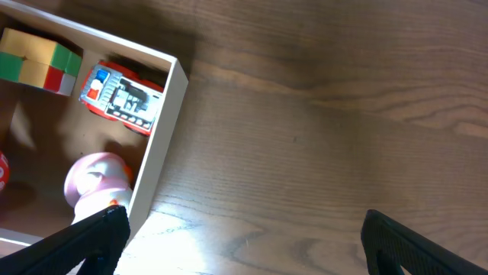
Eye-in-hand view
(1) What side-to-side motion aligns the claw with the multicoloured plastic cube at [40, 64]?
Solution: 20.2 cm left.
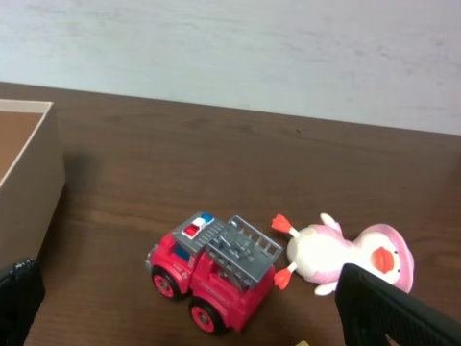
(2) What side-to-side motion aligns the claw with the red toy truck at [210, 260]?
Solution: 1.8 cm right.
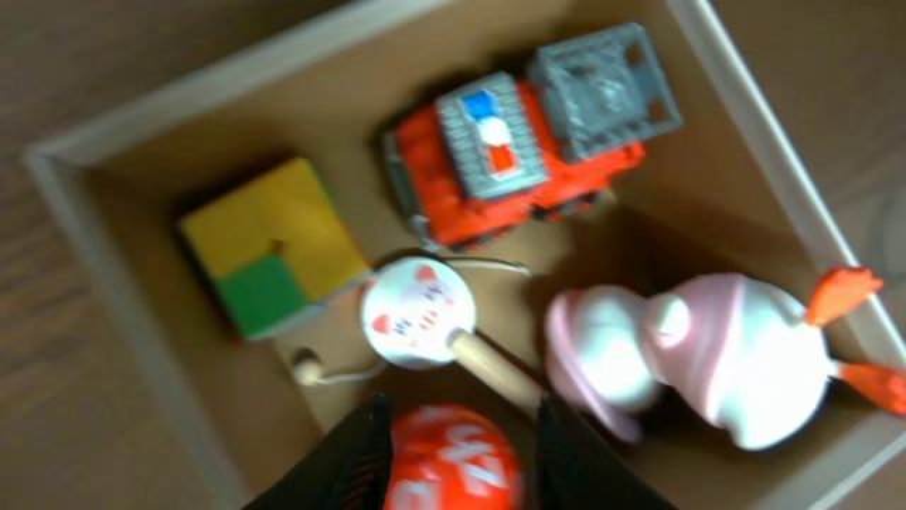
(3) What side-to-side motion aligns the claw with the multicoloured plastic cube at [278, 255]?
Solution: 5.8 cm left.
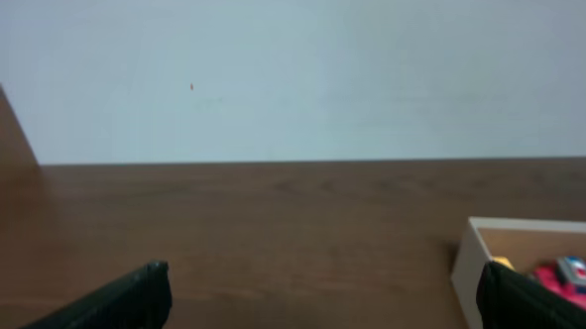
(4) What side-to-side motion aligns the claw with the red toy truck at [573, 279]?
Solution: 27.6 cm right.
